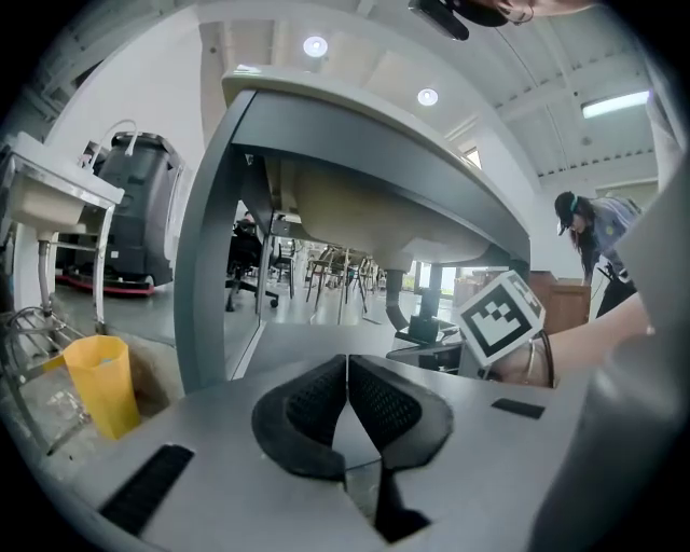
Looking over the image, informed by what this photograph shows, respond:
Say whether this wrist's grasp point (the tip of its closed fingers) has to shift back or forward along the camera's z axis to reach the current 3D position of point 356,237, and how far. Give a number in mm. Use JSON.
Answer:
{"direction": "forward", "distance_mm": 185}

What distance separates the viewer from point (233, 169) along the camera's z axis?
0.110 m

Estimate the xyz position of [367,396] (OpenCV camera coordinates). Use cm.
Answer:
(1.3, 7.0, 8.1)

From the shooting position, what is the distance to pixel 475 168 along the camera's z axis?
0.181 m

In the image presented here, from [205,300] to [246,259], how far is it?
42.19 inches

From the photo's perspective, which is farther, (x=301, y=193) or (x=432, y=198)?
(x=301, y=193)

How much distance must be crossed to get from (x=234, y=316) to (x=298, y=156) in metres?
0.934

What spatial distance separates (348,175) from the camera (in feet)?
0.432

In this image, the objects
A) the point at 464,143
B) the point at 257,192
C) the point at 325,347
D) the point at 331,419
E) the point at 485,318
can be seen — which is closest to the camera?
the point at 331,419

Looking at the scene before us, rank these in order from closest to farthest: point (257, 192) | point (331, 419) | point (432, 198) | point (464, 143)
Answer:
point (331, 419)
point (432, 198)
point (257, 192)
point (464, 143)

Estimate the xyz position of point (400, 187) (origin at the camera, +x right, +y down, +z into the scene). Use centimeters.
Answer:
(5.3, -8.5, 14.2)

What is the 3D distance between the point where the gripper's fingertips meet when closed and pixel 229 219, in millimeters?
157

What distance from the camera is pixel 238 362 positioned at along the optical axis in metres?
0.195

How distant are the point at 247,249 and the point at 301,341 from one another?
834 millimetres

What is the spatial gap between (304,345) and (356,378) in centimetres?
26.9

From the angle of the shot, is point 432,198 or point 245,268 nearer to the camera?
point 432,198

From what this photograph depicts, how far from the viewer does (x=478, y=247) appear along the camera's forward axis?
294mm

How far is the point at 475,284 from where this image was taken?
2.651 meters

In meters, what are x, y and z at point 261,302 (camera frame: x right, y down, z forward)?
(-0.221, 0.073, 0.400)

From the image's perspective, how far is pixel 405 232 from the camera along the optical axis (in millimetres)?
255

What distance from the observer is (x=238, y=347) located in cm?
23.3

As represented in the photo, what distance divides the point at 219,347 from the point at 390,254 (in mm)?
317

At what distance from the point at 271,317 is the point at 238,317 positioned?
0.181 metres

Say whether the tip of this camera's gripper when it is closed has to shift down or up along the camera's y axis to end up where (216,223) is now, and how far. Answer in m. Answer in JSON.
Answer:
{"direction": "up", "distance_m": 0.094}

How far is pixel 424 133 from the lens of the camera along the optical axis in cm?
14.2

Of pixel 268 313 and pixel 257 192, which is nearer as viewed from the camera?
pixel 257 192

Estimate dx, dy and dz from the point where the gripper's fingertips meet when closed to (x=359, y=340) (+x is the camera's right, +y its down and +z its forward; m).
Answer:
(0.029, 0.117, 0.297)
